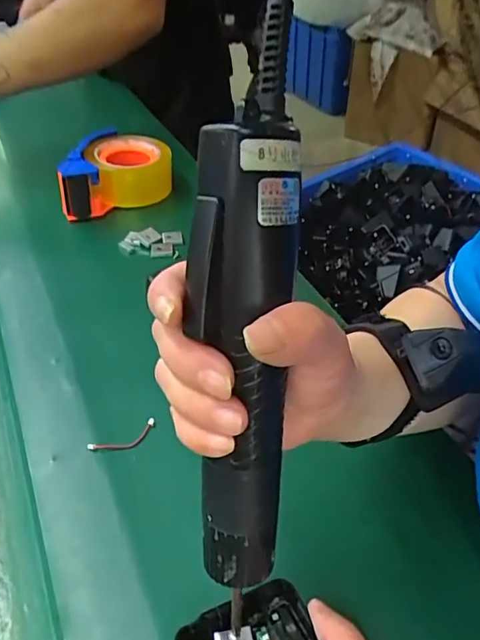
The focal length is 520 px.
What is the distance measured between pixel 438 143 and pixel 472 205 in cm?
159.7

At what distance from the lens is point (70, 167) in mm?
577

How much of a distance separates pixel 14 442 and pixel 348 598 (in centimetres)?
25.9

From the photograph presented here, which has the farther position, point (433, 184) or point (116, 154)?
point (433, 184)

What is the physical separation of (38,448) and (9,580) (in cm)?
9.0

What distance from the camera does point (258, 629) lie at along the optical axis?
28.3 centimetres

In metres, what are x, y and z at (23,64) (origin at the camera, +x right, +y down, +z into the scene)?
(-0.262, -0.310, 0.618)

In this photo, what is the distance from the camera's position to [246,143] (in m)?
0.17

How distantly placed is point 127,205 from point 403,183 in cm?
65.2

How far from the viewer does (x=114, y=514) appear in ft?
1.14

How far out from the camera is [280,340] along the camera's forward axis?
180 mm

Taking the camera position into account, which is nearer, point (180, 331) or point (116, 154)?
point (180, 331)

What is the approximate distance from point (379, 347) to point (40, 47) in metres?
0.51

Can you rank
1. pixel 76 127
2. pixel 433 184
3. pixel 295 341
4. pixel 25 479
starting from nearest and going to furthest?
pixel 295 341, pixel 25 479, pixel 76 127, pixel 433 184

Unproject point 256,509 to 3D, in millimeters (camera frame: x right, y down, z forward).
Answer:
(7, 80, 221)

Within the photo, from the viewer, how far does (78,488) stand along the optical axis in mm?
357

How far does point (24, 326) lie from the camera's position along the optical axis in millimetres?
474

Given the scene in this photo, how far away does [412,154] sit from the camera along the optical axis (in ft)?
3.65

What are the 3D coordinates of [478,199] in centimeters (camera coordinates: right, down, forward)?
(45.0, -22.9, 98.8)

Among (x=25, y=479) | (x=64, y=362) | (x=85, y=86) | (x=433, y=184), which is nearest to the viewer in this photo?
(x=25, y=479)

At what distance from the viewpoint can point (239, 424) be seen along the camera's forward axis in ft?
0.64

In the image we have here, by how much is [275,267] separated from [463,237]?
2.719 feet

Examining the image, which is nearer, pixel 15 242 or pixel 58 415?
pixel 58 415
